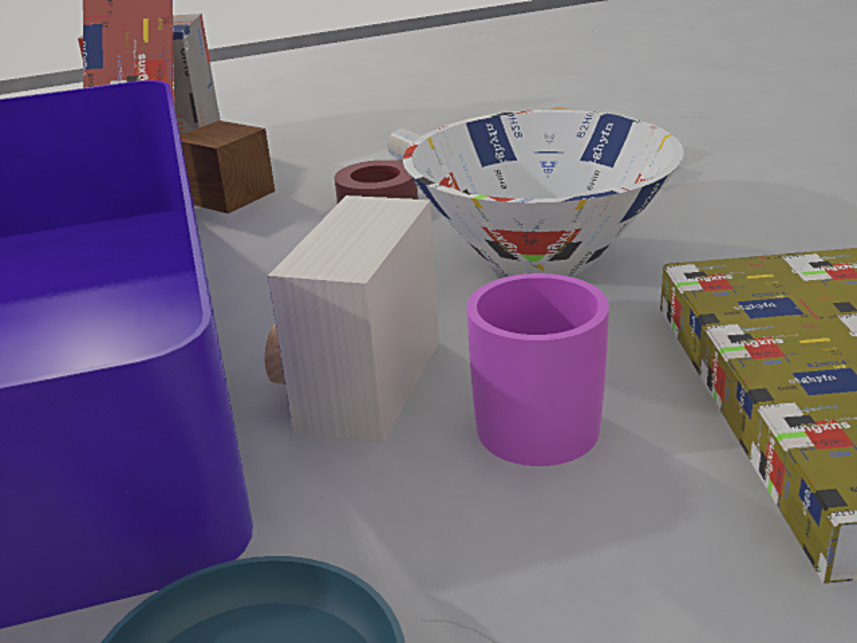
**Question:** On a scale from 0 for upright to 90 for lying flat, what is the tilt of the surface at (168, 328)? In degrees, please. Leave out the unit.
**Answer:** 90

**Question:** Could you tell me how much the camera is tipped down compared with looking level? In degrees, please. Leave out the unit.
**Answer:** 29

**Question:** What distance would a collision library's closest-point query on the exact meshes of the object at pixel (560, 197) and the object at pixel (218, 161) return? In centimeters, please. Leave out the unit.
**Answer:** 13.8

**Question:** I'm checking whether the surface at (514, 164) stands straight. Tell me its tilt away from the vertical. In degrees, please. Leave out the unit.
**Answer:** 35

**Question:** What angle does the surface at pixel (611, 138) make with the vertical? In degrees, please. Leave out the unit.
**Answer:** 32

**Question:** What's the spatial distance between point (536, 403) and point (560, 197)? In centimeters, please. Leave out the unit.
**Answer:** 22.5

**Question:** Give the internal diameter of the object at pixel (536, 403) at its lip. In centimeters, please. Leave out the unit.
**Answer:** 4.5

